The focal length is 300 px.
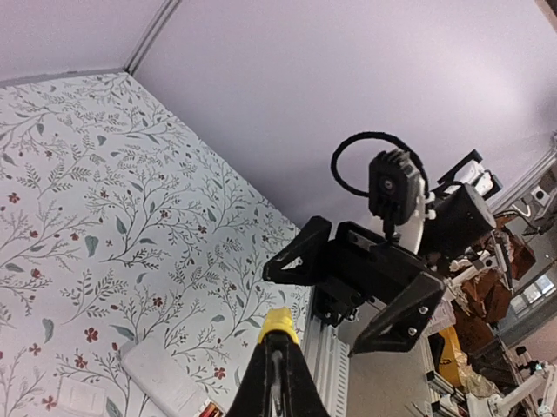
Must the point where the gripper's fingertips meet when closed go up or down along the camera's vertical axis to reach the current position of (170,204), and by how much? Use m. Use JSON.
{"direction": "up", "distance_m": 0.052}

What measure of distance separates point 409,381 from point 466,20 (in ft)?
3.021

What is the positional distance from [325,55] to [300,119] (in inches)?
6.84

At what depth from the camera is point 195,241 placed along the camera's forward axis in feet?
1.561

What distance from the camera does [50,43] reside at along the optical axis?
40.8 centimetres

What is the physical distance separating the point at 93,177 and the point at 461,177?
0.597 metres

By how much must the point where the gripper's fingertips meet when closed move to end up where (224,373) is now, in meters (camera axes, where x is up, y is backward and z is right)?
(-0.170, -0.248, -0.067)

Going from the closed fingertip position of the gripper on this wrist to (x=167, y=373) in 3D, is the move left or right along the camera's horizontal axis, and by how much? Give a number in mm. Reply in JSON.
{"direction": "left", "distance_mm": 119}

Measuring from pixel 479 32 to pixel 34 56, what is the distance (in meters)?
0.988

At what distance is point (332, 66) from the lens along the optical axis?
652mm

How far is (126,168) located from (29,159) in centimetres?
17.5

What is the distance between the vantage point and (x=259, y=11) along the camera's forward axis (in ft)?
2.066

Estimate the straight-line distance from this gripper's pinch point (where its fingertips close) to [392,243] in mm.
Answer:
173

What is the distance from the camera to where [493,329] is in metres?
3.354

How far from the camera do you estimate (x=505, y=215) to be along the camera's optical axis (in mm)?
662

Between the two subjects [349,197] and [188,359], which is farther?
[349,197]

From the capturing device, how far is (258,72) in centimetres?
69.3

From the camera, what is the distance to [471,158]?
1.511ft

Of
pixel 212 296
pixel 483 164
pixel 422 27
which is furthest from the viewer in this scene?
pixel 483 164

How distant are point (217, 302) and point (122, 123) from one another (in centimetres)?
40.0

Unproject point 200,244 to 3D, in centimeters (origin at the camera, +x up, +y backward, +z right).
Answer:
(-6.7, -48.0, -12.5)

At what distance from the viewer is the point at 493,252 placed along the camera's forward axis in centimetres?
77.2

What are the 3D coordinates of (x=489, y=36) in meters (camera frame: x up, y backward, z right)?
(0.419, -0.523, 0.530)

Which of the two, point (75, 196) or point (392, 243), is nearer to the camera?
point (392, 243)

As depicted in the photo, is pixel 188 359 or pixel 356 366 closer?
pixel 188 359

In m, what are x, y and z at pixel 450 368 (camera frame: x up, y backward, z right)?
(-0.722, -1.013, 0.765)

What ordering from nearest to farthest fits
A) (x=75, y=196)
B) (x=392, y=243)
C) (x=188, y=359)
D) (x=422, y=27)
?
(x=392, y=243)
(x=188, y=359)
(x=75, y=196)
(x=422, y=27)
